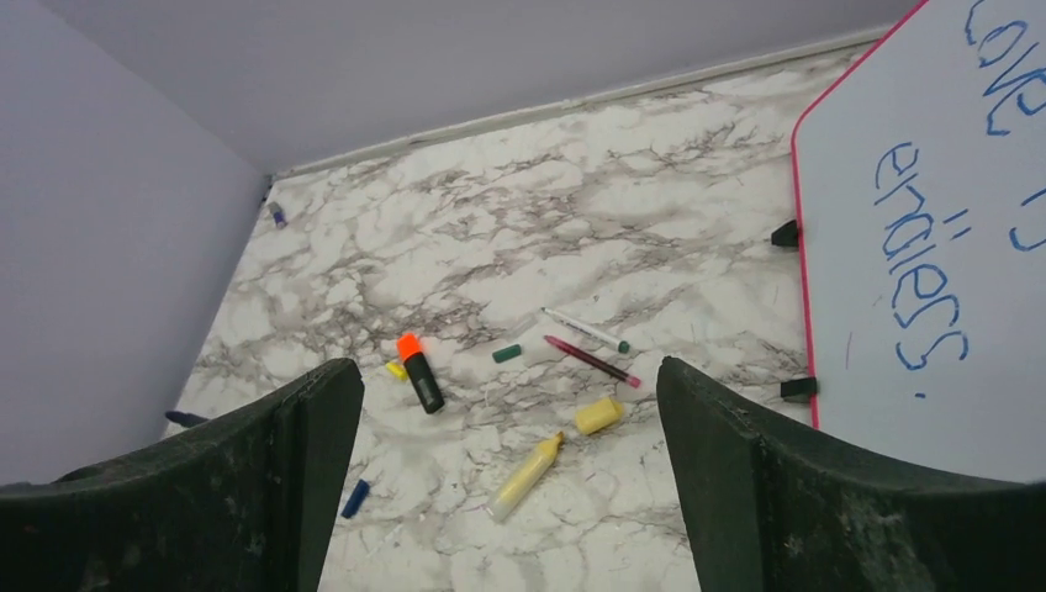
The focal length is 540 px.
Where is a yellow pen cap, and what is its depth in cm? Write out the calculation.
Location: (605, 412)
Opposite edges: (576, 426), (621, 404)
Apparent span = √((621 − 576)² + (426 − 404)²) = 50 px
True span ≈ 4.6 cm
Depth = focal length × true span / apparent span = 540 × 4.6 / 50 = 49.7 cm
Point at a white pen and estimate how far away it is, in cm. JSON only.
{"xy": [586, 329], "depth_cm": 55.7}
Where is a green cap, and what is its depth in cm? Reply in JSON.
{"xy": [513, 350], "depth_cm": 58.4}
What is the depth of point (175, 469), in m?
0.072
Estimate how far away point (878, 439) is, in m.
0.354
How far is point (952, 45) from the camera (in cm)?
37.8
